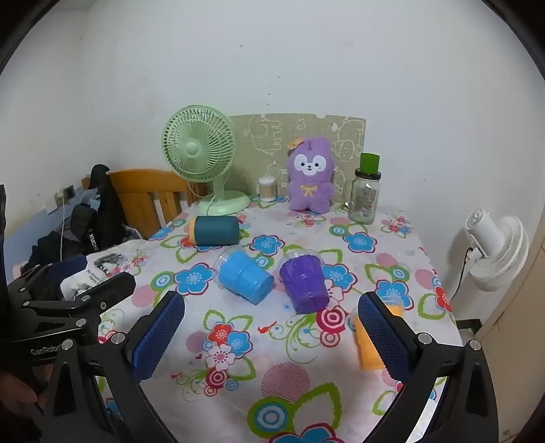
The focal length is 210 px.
Question: Locate the purple cup with one point.
Answer: (304,284)

Question: Can you see the blue cup? (yes/no)
Answer: yes

